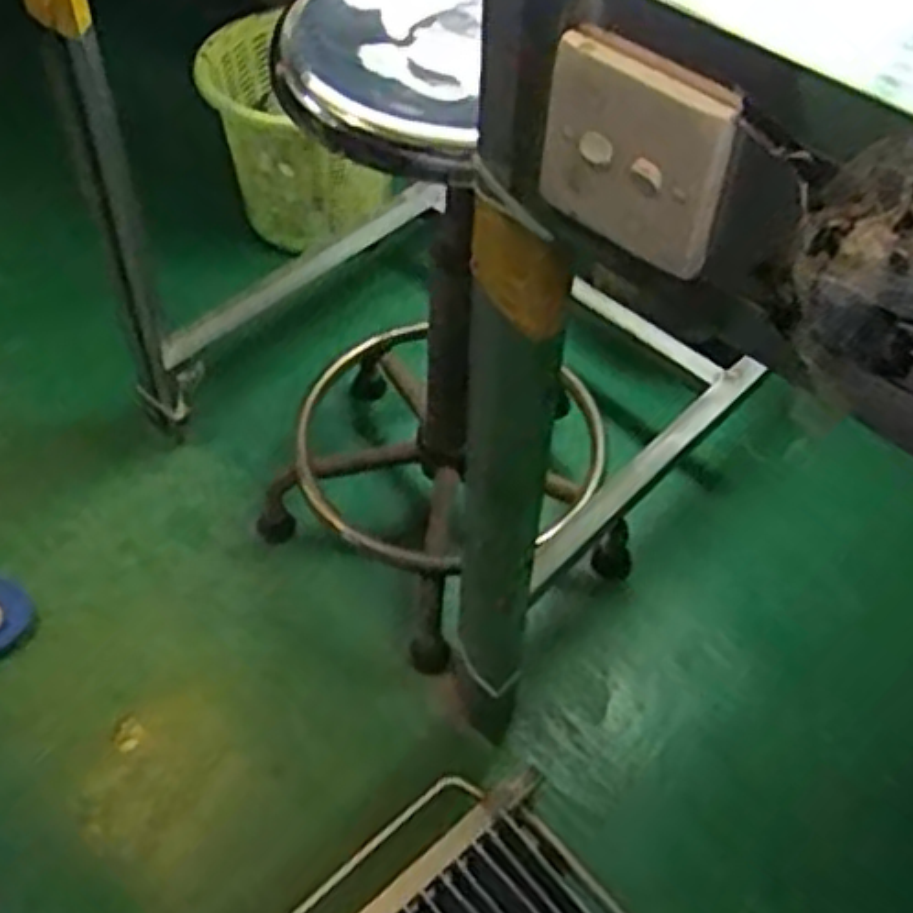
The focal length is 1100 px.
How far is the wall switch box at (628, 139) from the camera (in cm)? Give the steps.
Opposite edges: (658, 56), (608, 242)
True size ~ 8.3 cm
Apparent size = sqrt((658 - 608)**2 + (242 - 56)**2) = 193 px
Depth = focal length * true size / apparent size = 1100 * 8.3 / 193 = 47.3 cm
